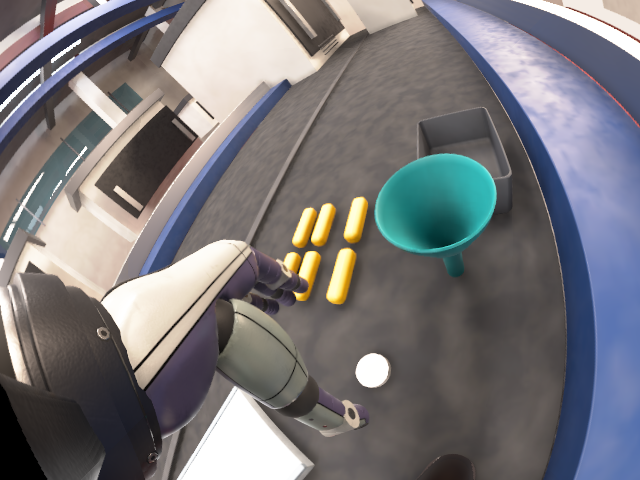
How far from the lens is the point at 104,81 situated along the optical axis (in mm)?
3171

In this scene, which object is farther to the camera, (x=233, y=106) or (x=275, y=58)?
(x=233, y=106)

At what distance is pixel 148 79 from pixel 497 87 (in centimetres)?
696.2

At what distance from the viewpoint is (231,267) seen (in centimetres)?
9.7

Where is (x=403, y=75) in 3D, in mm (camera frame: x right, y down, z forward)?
(247, -487, 585)

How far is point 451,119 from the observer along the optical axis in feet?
0.958

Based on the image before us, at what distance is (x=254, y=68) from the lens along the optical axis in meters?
1.373

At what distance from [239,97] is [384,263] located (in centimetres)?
188.4

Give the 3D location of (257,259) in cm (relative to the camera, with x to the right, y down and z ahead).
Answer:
(-3.6, 1.1, 13.6)

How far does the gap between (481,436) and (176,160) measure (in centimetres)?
287.1

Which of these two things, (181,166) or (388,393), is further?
(181,166)

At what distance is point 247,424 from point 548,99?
0.571 meters

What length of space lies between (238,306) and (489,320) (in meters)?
0.223

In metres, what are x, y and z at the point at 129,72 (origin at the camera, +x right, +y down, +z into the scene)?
(-4.581, -4.028, 3.632)

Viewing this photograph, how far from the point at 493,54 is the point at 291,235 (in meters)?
0.540

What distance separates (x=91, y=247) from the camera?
10.755 ft

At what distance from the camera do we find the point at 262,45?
1205mm

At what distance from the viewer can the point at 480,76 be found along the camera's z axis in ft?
1.260

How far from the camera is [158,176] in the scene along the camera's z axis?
2.064 m

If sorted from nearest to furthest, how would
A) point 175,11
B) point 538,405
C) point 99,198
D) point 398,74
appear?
point 538,405, point 398,74, point 99,198, point 175,11

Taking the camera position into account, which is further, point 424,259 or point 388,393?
point 424,259

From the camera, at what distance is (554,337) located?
13.5 cm

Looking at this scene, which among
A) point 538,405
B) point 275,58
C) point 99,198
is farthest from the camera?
point 99,198
